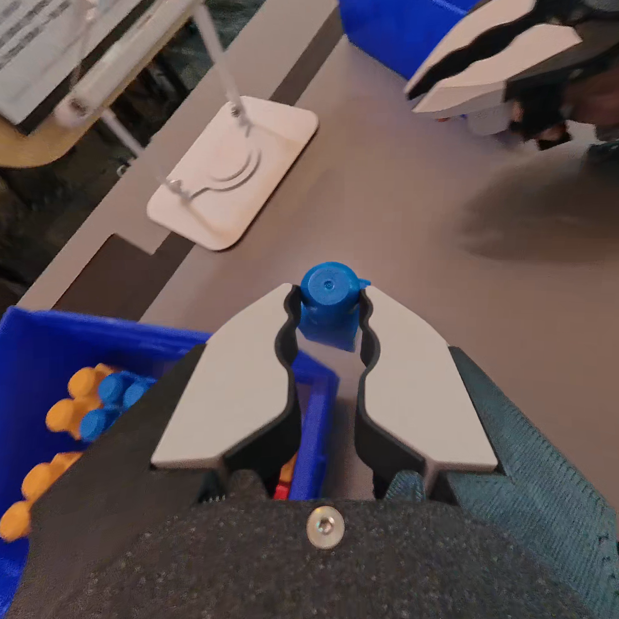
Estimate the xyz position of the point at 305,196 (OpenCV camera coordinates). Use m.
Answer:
(-0.004, -0.137, 0.377)

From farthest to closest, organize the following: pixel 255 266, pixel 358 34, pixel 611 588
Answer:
pixel 358 34, pixel 255 266, pixel 611 588

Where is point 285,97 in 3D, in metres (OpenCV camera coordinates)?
(-0.033, -0.301, 0.448)

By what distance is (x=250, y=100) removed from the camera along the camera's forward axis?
45.8 cm

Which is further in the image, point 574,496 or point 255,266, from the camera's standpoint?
point 255,266

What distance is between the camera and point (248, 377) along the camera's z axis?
83mm

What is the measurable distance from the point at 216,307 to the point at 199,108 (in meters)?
0.340

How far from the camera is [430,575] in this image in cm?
4.3

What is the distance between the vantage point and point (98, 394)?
0.293 metres

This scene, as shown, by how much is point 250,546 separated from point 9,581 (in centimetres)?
34.9

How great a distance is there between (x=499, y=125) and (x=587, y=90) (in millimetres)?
62

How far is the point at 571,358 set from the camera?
238 mm

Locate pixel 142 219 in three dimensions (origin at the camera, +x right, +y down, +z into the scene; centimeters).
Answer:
(-22.8, -12.3, 44.5)

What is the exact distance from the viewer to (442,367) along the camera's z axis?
8.3cm

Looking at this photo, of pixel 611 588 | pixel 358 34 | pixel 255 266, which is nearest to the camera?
pixel 611 588

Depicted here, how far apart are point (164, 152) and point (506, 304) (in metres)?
0.501

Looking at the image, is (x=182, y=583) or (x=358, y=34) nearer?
(x=182, y=583)

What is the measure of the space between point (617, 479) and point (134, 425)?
1.003 ft

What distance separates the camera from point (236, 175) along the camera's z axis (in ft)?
1.339

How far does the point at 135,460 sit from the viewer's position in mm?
64

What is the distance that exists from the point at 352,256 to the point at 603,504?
27.5 centimetres

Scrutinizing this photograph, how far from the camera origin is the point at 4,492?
0.986 ft
